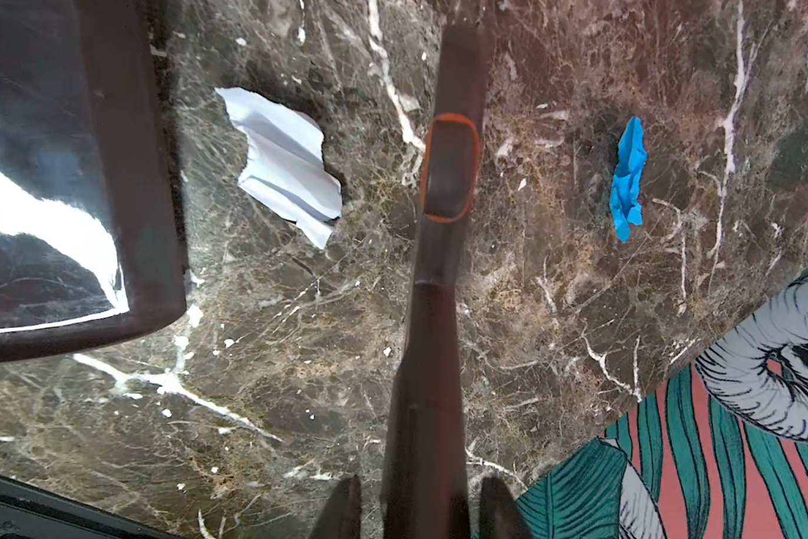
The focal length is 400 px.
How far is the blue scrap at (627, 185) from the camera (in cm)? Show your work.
True size ≈ 9.2 cm
Opposite edges: (623, 242), (633, 118)
Apparent size = √((633 − 623)² + (242 − 118)²) = 124 px
Depth = focal length × true size ÷ apparent size = 400 × 9.2 ÷ 124 = 29.7 cm
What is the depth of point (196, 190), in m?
0.217
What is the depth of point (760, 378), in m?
0.509
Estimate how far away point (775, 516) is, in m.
0.427
